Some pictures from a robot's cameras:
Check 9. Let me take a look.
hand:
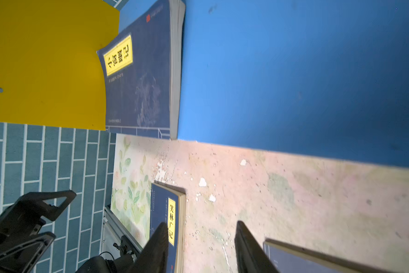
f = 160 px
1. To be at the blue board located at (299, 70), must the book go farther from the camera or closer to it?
closer
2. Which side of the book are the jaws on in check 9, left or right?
right
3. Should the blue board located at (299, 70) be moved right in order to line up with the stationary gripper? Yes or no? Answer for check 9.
no
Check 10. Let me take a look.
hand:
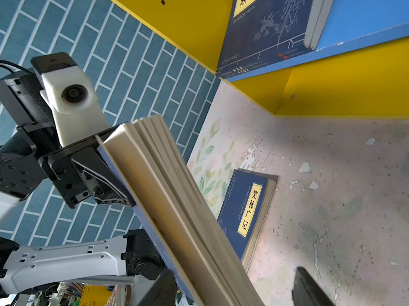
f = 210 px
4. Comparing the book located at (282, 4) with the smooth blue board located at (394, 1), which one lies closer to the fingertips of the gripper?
the smooth blue board
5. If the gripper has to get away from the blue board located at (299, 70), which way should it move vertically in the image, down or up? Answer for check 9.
down
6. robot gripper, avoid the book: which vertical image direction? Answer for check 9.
down
